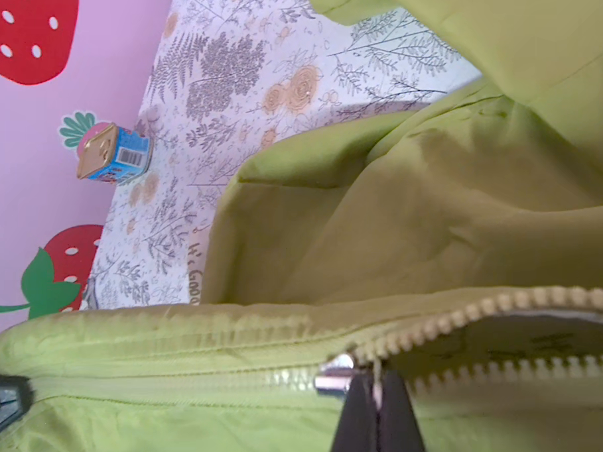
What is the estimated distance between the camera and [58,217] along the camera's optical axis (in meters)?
0.717

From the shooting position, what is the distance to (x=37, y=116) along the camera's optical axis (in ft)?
2.221

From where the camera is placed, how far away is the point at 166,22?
0.686m

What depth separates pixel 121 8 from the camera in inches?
28.00

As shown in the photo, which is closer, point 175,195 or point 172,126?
point 175,195

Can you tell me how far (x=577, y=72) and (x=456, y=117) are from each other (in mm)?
69

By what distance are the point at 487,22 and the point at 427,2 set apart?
0.044m

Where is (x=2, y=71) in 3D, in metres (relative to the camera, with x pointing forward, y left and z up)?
(0.645, 0.388, 0.198)

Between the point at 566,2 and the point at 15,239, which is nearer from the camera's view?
the point at 566,2

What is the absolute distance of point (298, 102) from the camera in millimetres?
403

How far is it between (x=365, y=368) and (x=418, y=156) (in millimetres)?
140

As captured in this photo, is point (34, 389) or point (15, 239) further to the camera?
point (15, 239)

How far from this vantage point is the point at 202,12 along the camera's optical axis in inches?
23.57

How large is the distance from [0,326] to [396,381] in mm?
736

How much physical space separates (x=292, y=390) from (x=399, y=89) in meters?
0.230

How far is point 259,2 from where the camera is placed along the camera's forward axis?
0.491m

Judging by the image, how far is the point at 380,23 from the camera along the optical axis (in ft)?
1.113

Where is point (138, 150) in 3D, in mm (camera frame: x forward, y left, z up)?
(609, 203, 95)

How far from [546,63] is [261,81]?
0.323 meters

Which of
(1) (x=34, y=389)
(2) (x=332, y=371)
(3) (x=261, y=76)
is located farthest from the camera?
(3) (x=261, y=76)

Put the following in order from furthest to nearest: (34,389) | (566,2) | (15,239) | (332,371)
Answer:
1. (15,239)
2. (34,389)
3. (566,2)
4. (332,371)

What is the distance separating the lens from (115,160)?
1.951 ft

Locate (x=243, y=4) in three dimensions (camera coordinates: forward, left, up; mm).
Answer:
(517, 67, 248)
